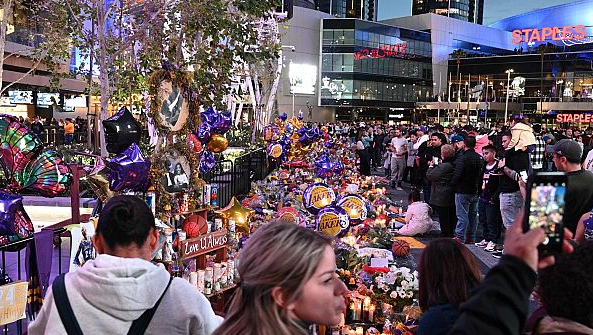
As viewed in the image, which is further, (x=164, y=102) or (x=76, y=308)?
(x=164, y=102)

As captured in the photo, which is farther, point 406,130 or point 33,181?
point 406,130

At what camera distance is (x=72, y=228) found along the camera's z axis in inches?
155

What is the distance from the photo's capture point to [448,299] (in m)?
2.67

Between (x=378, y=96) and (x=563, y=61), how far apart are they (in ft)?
77.9

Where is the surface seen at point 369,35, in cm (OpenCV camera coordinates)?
(955, -1729, 7357)

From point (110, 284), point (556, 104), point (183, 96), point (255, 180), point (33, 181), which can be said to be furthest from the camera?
point (556, 104)

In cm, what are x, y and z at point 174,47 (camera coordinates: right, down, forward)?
(-217, -213, 987)

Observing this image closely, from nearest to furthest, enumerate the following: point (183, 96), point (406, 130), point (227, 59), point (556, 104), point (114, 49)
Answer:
point (183, 96)
point (227, 59)
point (114, 49)
point (406, 130)
point (556, 104)

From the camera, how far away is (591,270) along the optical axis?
1.88 meters

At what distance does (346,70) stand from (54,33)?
2360 inches

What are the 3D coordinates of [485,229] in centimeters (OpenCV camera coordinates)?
(346, 114, 1022)

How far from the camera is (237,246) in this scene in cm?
559

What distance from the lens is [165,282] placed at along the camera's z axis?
81.9 inches

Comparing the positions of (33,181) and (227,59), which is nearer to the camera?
(33,181)

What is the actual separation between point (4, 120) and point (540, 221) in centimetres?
406

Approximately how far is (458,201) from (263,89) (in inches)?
923

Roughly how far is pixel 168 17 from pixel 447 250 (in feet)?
36.3

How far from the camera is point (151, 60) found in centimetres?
1025

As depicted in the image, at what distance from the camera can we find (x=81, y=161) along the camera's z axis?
666 centimetres

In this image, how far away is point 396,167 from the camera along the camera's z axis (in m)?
18.6

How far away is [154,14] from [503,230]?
8376 millimetres

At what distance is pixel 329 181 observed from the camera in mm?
12160
